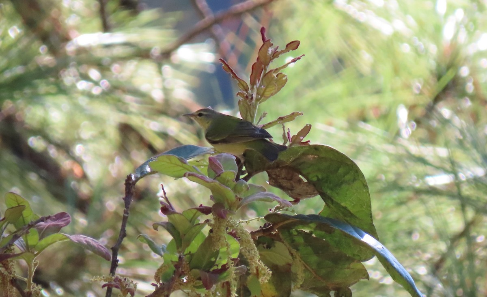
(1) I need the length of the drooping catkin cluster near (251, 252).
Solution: About 0.076 meters, I think.
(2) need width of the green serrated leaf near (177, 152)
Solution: About 0.042 meters.
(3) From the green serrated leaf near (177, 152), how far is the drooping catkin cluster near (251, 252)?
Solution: Around 0.159 meters, point to point.
